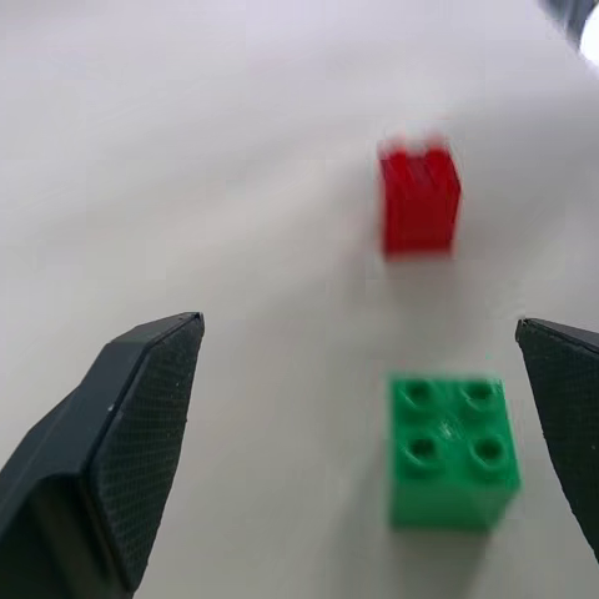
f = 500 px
To grasp the red cube @ x=421, y=184, what opening width is needed?
A) 0.010 meters
B) 0.018 meters
C) 0.054 meters
D) 0.031 meters
D) 0.031 meters
Between the red cube @ x=421, y=184 and the green cube @ x=454, y=474, what's closest to the camera?
A) the red cube
B) the green cube
B) the green cube
how long is the red cube @ x=421, y=184
A) 0.015 meters
B) 0.025 meters
C) 0.077 meters
D) 0.044 meters
D) 0.044 meters
